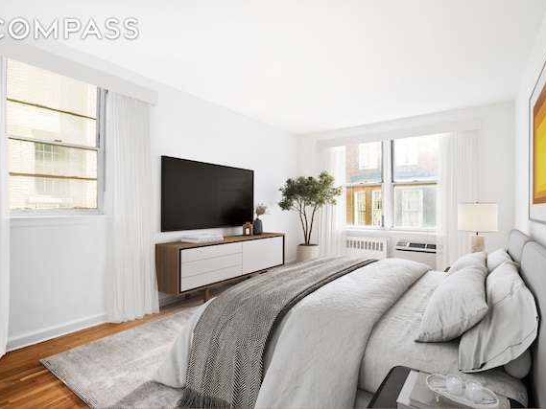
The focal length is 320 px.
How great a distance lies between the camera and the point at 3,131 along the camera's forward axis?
2378 millimetres

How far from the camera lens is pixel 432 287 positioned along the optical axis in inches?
86.2

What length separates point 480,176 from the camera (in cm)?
441

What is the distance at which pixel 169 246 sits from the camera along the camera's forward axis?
3.33 meters

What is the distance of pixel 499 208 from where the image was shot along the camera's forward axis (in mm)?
4269

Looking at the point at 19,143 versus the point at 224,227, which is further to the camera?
the point at 224,227

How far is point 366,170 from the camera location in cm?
549

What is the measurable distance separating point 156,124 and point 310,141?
3171 mm

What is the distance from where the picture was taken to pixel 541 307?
117 cm

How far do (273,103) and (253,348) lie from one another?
11.2 ft

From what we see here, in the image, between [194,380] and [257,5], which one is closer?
[194,380]

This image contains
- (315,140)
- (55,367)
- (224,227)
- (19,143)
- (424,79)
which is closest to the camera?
(55,367)

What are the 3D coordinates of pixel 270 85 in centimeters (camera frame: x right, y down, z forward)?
(-3, -136, 366)

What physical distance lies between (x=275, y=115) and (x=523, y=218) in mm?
3305

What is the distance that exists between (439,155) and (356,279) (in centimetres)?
336

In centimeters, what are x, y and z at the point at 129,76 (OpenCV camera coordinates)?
(-147, -131, 327)

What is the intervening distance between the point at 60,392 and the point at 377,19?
3.27 m

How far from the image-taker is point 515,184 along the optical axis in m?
4.05

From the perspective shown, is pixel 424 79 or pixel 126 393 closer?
pixel 126 393

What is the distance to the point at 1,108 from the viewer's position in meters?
2.38

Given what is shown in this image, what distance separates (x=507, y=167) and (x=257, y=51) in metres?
3.62

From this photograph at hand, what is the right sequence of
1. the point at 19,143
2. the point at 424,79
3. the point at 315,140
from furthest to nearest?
the point at 315,140, the point at 424,79, the point at 19,143

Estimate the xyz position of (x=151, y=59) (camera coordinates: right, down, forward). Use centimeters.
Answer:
(-115, -137, 302)
